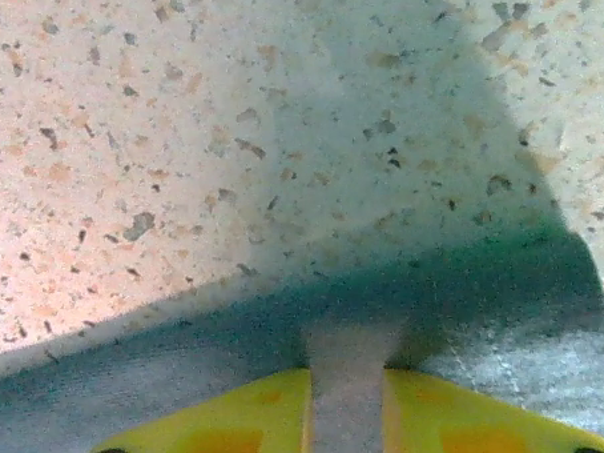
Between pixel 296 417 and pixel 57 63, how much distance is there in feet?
0.211

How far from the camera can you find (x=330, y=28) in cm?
7.1

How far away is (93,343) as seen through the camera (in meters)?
0.107

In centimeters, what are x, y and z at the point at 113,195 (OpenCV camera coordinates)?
(-3.2, -0.5, 9.1)

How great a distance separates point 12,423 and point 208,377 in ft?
0.166

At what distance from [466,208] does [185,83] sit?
0.154ft

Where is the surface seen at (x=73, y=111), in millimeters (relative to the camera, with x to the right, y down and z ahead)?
(-37, -19, 85)

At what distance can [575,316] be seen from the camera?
0.083 metres

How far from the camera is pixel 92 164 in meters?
0.089

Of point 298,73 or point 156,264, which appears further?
point 156,264

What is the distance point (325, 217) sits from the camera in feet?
0.278

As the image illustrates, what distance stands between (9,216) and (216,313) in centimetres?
4.1

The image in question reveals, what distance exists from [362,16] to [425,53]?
10 mm

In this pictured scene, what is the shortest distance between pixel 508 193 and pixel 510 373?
1.37 inches

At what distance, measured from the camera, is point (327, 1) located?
70 millimetres

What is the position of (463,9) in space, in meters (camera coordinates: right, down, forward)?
(0.022, -0.029, 0.067)

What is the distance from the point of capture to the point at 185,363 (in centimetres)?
10.3

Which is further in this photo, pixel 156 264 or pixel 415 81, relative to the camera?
pixel 156 264

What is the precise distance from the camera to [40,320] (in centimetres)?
10.7

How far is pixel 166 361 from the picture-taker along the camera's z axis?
10.4 cm
